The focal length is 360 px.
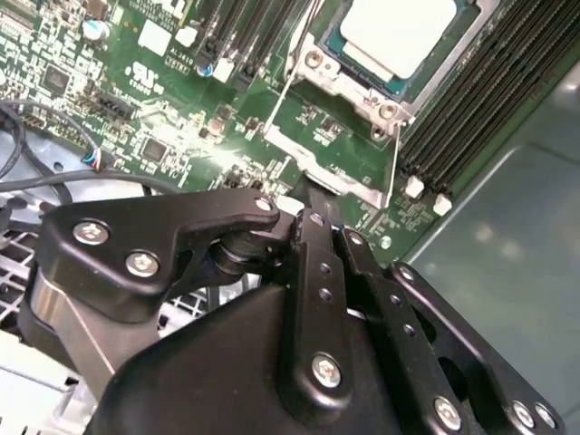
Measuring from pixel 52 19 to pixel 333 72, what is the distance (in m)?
0.140

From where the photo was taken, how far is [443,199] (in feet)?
0.648

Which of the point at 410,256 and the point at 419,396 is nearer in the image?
the point at 419,396

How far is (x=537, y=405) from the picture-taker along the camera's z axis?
0.086 m

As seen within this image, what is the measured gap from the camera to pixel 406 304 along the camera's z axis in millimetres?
97

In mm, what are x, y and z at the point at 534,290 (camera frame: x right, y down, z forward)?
(99, 30, 143)

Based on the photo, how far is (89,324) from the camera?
0.063m

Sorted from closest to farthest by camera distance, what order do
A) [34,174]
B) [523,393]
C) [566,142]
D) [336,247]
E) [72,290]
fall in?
[72,290], [523,393], [336,247], [566,142], [34,174]

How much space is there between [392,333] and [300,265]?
27 millimetres

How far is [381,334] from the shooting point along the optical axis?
84mm

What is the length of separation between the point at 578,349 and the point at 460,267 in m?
0.068

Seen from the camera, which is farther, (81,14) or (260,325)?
(81,14)

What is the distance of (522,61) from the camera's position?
0.591 ft

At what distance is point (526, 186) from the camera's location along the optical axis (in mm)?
174

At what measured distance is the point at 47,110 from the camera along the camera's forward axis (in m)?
0.192

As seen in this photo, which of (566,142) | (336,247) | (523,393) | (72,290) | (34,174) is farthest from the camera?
(34,174)

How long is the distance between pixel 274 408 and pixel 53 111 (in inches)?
8.03

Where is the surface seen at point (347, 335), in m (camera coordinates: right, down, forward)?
(0.012, 0.025, 0.073)

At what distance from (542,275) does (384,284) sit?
87mm

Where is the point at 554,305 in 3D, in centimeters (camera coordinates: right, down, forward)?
(10.0, 3.4, 13.4)

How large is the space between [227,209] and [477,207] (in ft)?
0.510

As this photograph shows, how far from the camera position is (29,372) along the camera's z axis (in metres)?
0.166

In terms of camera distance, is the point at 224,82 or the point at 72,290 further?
the point at 224,82
